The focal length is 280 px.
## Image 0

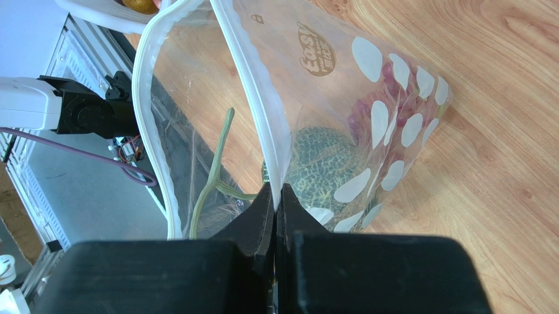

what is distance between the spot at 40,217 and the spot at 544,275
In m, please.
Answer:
1.028
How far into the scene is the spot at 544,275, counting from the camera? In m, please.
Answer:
0.268
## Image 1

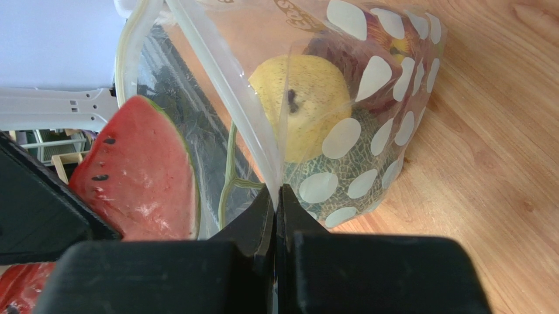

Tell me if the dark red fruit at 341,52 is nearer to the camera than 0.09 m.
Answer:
no
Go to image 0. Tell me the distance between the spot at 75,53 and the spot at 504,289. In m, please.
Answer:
0.823
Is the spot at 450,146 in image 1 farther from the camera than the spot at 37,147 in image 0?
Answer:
no
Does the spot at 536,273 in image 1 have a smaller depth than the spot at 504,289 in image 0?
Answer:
yes
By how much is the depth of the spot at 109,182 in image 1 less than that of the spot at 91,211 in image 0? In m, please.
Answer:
0.499
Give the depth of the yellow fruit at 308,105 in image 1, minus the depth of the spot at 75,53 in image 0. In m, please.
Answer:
-0.450
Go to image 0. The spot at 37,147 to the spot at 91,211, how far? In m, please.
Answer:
0.270
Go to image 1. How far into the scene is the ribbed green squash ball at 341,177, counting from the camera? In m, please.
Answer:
0.187
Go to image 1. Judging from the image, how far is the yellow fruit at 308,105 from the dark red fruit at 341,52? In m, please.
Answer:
0.045
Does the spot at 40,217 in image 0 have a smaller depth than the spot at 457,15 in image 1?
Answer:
no
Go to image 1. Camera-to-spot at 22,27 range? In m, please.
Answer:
0.584
